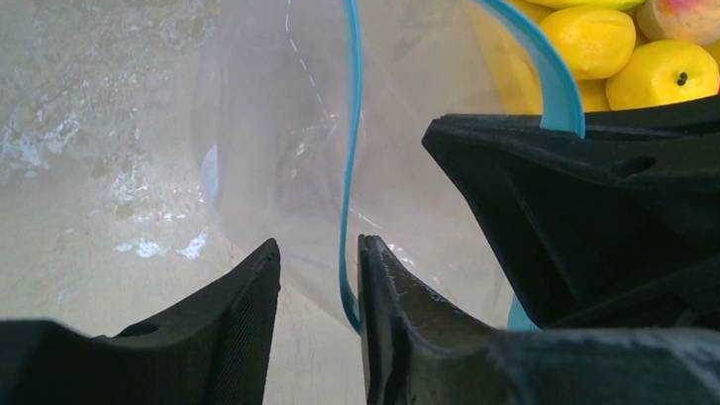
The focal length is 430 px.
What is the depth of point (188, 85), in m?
0.345
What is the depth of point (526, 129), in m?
0.132
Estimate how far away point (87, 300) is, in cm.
33.7
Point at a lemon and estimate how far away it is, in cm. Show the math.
Location: (589, 33)
Edge pixels: (575, 7), (618, 70)
Size in pixels = √((618 - 575)² + (70 - 7)²) = 76 px
True size ≈ 6.5 cm
Depth = focal length × true size / size in pixels = 430 × 6.5 / 76 = 36.8 cm
